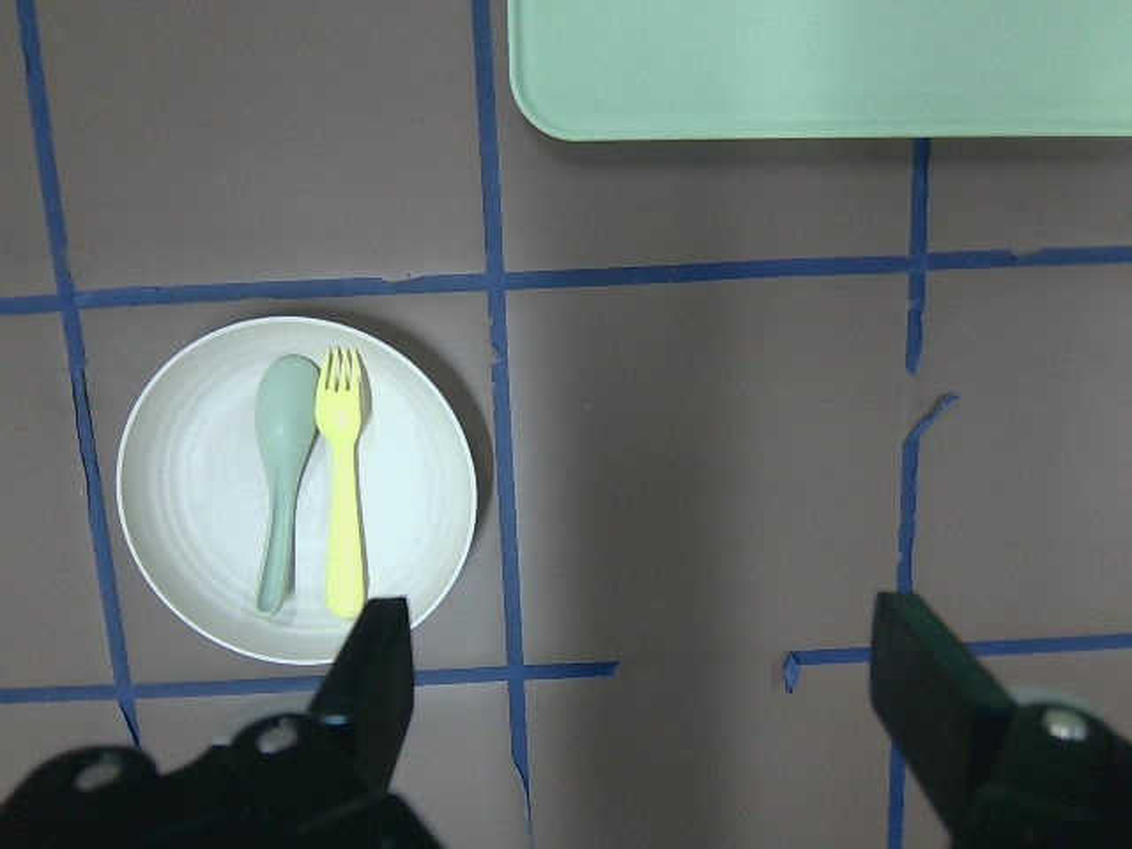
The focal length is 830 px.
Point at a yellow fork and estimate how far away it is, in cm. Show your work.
Position in the image: (345, 513)
Edges: (338, 349), (342, 616)
Apparent size = √((342 - 338)² + (616 - 349)²) = 267 px
Real size ≈ 15.8 cm
Distance = focal length · real size / apparent size = 830 · 15.8 / 267 = 49.1 cm
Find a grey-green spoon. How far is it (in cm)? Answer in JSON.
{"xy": [280, 480], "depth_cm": 47.8}
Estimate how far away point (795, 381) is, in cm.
48.2
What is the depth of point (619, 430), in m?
0.485
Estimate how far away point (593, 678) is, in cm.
51.2
